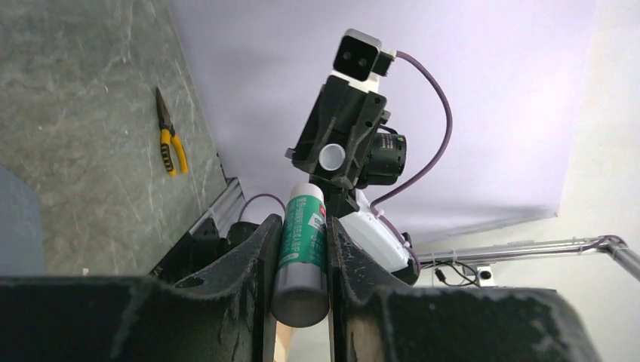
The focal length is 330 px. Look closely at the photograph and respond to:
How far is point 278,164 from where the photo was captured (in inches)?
33.59

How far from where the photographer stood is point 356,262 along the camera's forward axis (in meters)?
0.091

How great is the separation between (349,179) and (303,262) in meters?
0.225

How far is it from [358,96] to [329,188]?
13.9cm

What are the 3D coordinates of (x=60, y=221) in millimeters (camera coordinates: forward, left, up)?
(388, 311, -46)

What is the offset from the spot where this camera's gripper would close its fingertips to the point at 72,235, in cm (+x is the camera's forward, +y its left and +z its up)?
(25.0, 30.0, -4.8)

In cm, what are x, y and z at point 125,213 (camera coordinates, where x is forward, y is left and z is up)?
(48.8, 29.2, -4.5)

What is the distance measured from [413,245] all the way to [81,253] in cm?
80.0

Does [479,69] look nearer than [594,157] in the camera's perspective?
Yes

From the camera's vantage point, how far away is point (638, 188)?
883mm

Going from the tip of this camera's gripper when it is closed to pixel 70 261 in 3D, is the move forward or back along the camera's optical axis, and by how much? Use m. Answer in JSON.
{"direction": "forward", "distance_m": 0.243}

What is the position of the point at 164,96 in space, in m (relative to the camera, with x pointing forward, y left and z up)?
(0.621, 0.296, 0.165)

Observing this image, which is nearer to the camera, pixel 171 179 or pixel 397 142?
pixel 397 142

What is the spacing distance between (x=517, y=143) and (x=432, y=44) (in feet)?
1.136

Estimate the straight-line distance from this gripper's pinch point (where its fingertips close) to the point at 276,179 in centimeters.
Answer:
73.2

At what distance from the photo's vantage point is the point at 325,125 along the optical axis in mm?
315

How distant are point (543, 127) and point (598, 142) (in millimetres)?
167

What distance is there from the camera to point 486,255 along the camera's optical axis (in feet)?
2.819

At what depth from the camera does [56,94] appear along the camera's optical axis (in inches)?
15.93

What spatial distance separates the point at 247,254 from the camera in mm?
96

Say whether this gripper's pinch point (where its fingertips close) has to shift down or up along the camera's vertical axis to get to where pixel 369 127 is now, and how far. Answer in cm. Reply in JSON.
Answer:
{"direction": "up", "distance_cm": 7.2}

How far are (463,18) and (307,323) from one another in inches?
30.05

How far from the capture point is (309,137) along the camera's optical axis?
33.0cm

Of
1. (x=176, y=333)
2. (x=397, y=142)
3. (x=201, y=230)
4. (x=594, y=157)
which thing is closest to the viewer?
(x=176, y=333)

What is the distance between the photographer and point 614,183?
0.878 metres

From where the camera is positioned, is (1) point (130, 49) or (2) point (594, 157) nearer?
(1) point (130, 49)

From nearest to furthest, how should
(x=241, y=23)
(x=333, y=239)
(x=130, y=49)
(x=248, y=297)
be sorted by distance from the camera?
(x=248, y=297) → (x=333, y=239) → (x=130, y=49) → (x=241, y=23)
